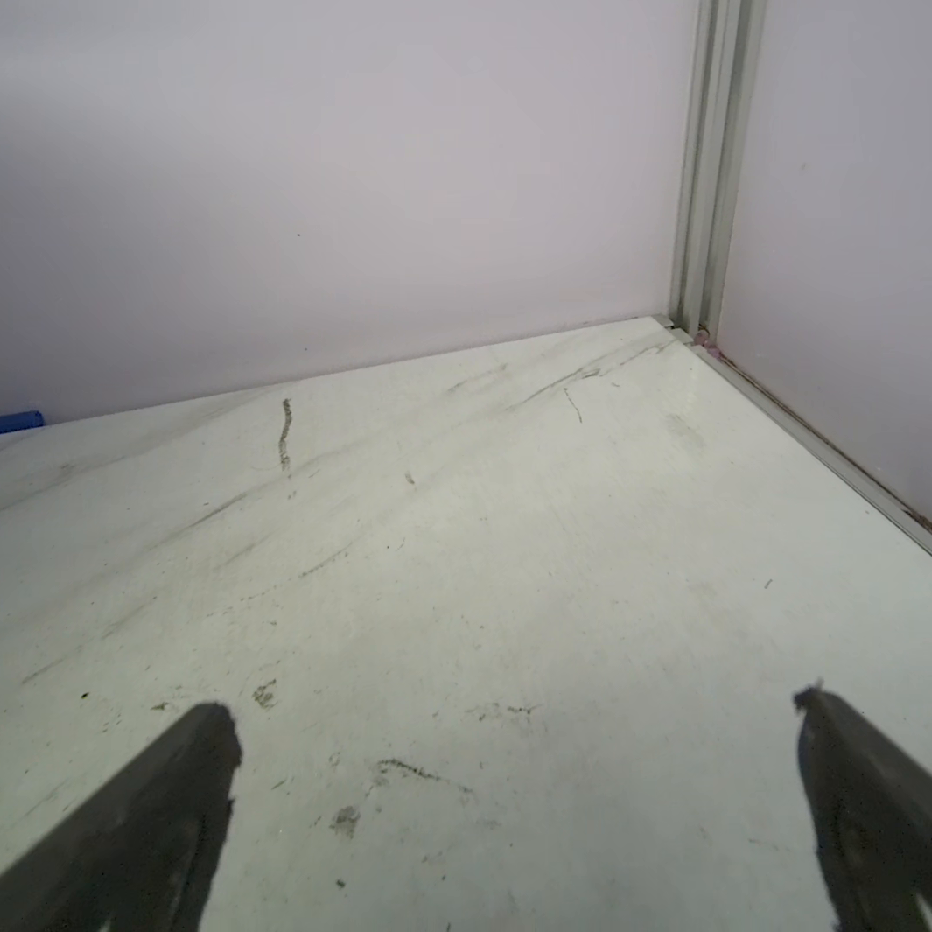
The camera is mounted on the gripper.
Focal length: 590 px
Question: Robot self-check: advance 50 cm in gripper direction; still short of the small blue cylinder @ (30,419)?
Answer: No

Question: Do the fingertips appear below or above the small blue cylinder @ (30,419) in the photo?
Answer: Below

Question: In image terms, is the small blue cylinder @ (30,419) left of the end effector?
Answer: Yes

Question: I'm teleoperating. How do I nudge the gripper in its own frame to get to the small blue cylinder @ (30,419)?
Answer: Left: 31.3 cm, then down: 10.4 cm, then forward: 28.2 cm

